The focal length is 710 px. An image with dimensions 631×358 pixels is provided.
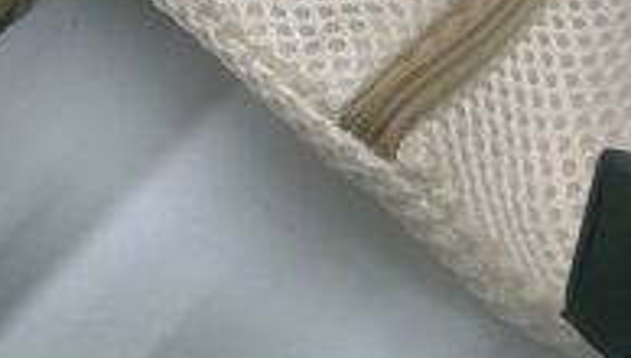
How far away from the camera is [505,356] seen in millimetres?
127

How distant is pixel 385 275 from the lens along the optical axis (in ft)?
0.442

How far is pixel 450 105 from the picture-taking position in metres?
0.133

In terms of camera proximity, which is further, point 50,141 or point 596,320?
point 50,141

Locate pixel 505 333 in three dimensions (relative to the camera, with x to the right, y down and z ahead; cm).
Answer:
(3.3, 2.7, 13.0)

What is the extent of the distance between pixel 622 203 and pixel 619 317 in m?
0.013

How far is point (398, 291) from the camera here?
13.3 centimetres

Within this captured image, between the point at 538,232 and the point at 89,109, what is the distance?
0.095 meters

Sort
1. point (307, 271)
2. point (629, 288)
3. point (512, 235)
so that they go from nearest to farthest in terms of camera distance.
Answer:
point (629, 288)
point (512, 235)
point (307, 271)

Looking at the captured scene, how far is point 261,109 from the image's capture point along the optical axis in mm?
154

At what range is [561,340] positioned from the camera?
115 millimetres

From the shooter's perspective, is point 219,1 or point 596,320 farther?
point 219,1

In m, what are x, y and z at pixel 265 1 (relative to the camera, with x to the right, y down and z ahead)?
(-0.010, -0.033, 0.134)

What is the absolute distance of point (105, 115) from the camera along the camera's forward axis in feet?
0.495

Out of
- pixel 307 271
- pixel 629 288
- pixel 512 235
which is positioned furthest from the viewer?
pixel 307 271

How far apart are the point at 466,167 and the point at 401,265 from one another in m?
0.024

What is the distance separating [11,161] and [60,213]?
0.018 m

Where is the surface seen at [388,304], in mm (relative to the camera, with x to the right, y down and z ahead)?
(13, 23, 131)

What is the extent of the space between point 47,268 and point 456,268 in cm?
7.6

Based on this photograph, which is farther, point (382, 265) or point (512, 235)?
point (382, 265)

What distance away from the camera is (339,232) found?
0.139m

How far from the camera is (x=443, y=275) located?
13.5 centimetres

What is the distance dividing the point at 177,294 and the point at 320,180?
0.122 ft
